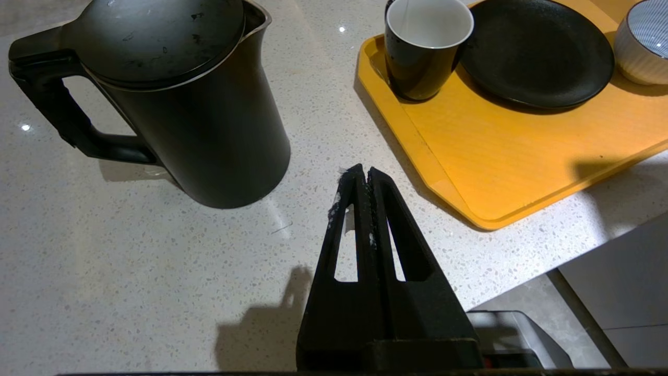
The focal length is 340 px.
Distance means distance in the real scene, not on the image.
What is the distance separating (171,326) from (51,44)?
0.252m

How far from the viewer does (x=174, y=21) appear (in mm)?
230

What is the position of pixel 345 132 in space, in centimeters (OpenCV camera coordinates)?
(1.1, -7.5, 41.1)

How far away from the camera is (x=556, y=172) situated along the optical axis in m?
0.378

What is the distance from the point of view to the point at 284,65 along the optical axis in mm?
461

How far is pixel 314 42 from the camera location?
0.479 metres

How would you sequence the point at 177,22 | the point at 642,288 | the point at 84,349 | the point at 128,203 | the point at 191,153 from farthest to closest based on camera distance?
the point at 642,288 → the point at 128,203 → the point at 84,349 → the point at 191,153 → the point at 177,22

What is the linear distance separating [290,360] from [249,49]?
0.264 metres

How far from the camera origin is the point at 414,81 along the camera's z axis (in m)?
0.384

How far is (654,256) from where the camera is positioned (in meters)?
0.778

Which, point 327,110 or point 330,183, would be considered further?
point 327,110

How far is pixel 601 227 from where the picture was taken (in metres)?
0.351

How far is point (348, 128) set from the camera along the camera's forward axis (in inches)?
16.31

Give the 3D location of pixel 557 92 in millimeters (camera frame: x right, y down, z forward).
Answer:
(276, -127, 411)

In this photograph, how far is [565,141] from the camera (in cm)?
39.4

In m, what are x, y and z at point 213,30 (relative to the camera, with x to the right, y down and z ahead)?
(-0.084, -0.112, 0.226)

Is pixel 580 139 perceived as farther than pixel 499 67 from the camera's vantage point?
No

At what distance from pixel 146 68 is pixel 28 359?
0.999 ft

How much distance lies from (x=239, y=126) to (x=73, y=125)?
14.8 cm

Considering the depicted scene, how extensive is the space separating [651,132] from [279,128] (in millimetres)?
439

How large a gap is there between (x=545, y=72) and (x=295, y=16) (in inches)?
14.16

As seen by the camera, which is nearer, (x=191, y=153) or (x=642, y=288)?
(x=191, y=153)

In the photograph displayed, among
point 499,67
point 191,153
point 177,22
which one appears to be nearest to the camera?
point 177,22
